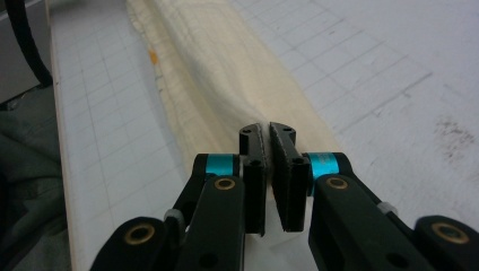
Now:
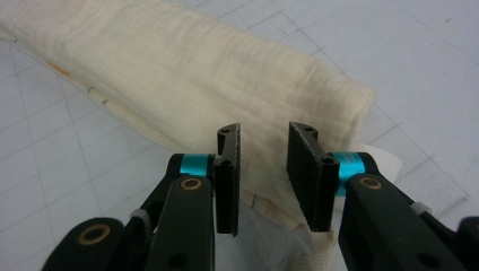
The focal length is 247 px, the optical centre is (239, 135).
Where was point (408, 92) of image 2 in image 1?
[388, 24]
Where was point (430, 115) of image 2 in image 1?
[404, 35]
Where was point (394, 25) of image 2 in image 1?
out of view
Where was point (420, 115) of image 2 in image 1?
[397, 36]
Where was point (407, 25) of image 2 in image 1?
out of view
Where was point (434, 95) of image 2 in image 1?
[406, 24]
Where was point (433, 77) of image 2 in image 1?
[406, 14]
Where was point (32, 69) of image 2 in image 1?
[134, 45]
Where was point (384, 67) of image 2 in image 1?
[371, 13]
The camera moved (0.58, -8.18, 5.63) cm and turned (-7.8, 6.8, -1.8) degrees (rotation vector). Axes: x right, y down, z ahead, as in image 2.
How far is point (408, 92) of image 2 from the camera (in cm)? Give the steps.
Same point in image 1: (388, 24)
Lens distortion: small
Without the rotation = (388, 24) rotated by (7.8, -6.8, 1.8) degrees = (363, -6)
Disparity in y = -6 − 92 = -98 px
Pixels from centre = -6 − 135 = -141 px
Depth = (focal length × move down − pixels from centre × move ahead) ÷ disparity = (247 × (-8.18) − (-141) × 5.63) ÷ (-98) = (-2020.46 − (-793.83)) ÷ (-98) = -1226.63 ÷ (-98) = 12.5 cm
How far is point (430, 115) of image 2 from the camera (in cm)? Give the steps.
Same point in image 1: (404, 35)
Lens distortion: small
Without the rotation = (404, 35) rotated by (7.8, -6.8, 1.8) degrees = (377, 7)
Disparity in y = 7 − 115 = -108 px
Pixels from centre = 7 − 135 = -128 px
Depth = (focal length × move down − pixels from centre × move ahead) ÷ disparity = (247 × (-8.18) − (-128) × 5.63) ÷ (-108) = (-2020.46 − (-720.64)) ÷ (-108) = -1299.82 ÷ (-108) = 12.0 cm
